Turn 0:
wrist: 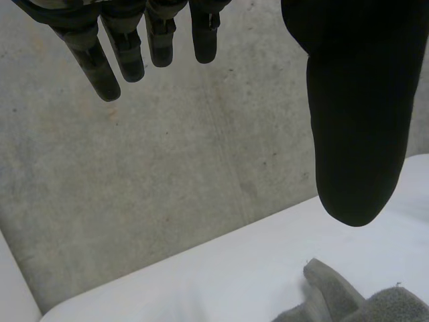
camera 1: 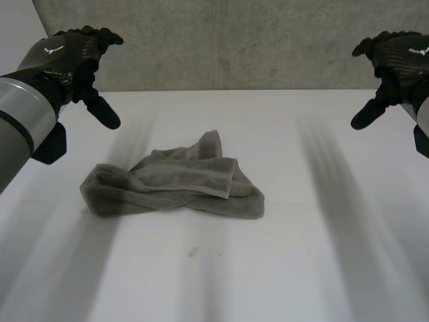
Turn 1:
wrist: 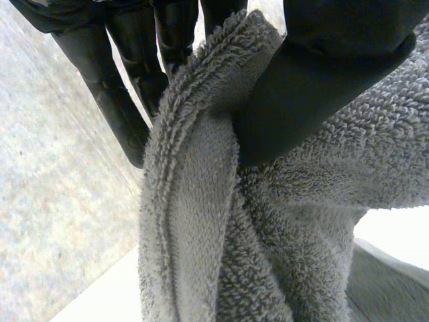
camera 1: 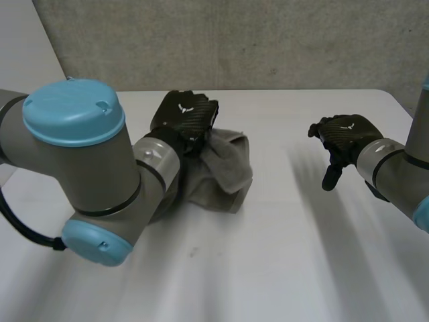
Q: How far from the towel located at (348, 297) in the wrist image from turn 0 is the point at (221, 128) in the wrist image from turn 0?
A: 47.8 centimeters
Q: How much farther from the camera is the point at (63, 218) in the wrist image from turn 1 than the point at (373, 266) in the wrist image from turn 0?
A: 12.1 centimeters
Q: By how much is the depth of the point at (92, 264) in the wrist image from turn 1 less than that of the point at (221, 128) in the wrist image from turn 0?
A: 12.0 centimeters
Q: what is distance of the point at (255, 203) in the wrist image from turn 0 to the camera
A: 75.9 centimeters
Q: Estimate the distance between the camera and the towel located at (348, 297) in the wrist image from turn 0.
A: 36.1 centimeters
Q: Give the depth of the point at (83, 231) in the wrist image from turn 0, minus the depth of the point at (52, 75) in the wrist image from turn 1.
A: 8.6 centimeters
